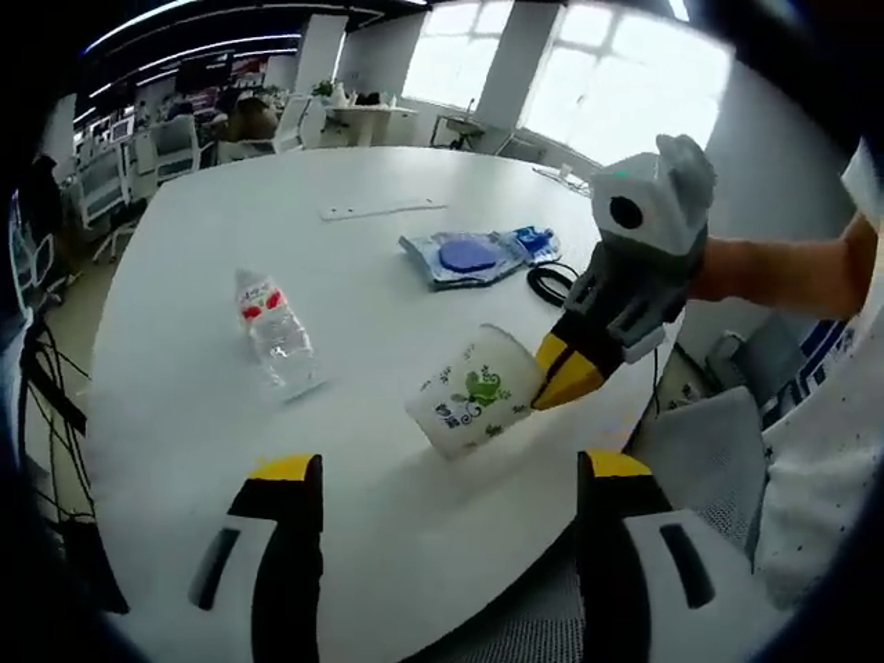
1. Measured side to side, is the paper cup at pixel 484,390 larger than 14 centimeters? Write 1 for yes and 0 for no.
0
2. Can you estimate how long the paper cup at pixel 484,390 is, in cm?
8.1 centimeters
